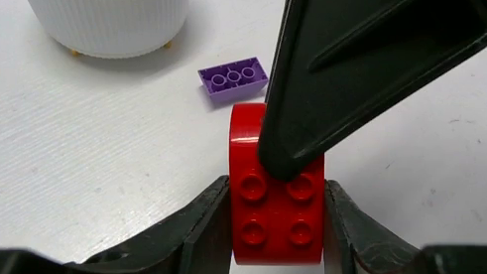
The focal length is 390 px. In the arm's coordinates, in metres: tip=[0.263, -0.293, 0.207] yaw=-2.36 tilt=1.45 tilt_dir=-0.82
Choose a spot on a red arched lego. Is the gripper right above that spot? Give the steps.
Red arched lego: at (277, 214)
Where the gripper would land: (279, 187)
Offset right in the image ≈ -0.003 m
Offset up in the image ≈ -0.016 m
Image right, in the arm's axes = (cos(yaw), sin(yaw)) = (cos(-2.36), sin(-2.36)) = (-0.710, -0.704)
Image up, in the arm's axes = (-sin(yaw), cos(yaw)) = (0.704, -0.710)
Move = offset right × image right + offset up × image up = -0.003 × (-0.710, -0.704) + (-0.016) × (0.704, -0.710) = (-0.009, 0.013) m
New position = tip + move = (0.263, -0.293) + (-0.009, 0.013) = (0.254, -0.280) m
Length of the move = √((-0.009)² + 0.013²) = 0.016 m
Lined up (within 0.02 m)? 0.016 < 0.02, so yes
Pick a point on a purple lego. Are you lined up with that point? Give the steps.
Purple lego: at (233, 80)
Where the gripper would land: (279, 187)
Offset right in the image ≈ -0.014 m
Offset up in the image ≈ 0.192 m
Image right, in the arm's axes = (cos(yaw), sin(yaw)) = (cos(-2.36), sin(-2.36)) = (-0.710, -0.704)
Image up, in the arm's axes = (-sin(yaw), cos(yaw)) = (0.704, -0.710)
Move = offset right × image right + offset up × image up = -0.014 × (-0.710, -0.704) + 0.192 × (0.704, -0.710) = (0.145, -0.126) m
New position = tip + move = (0.263, -0.293) + (0.145, -0.126) = (0.408, -0.419) m
Length of the move = √(0.145² + (-0.126)²) = 0.192 m
Lined up (within 0.02 m)? 0.192 ≥ 0.02, so no
